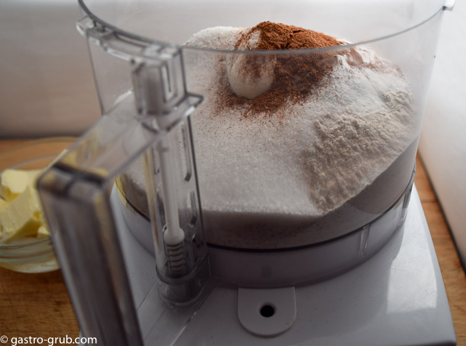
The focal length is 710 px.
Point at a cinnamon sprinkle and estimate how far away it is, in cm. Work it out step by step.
Position in the image: (285, 66)
Opposite edges: (222, 103), (331, 37)
Span in the image = sqrt((331 - 222)^2 + (103 - 37)^2) = 127 px
Actual span: about 7.6 cm
Depth = focal length * actual span / span in the image = 710 * 7.6 / 127 = 42.5 cm
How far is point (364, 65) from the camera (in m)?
0.438
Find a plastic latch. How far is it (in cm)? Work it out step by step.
Position in the image: (266, 310)
Opposite edges: (237, 310), (296, 310)
Span in the image = 296 - 237 = 59 px
Actual span: about 3.7 cm
Depth = focal length * actual span / span in the image = 710 * 3.7 / 59 = 44.5 cm
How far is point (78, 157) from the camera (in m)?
0.342
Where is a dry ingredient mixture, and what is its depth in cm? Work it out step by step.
Position in the image: (294, 136)
Opposite edges: (191, 117), (413, 156)
Span in the image = sqrt((413 - 191)^2 + (156 - 117)^2) = 225 px
Actual span: about 13.5 cm
Depth = focal length * actual span / span in the image = 710 * 13.5 / 225 = 42.6 cm
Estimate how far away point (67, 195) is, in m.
0.330
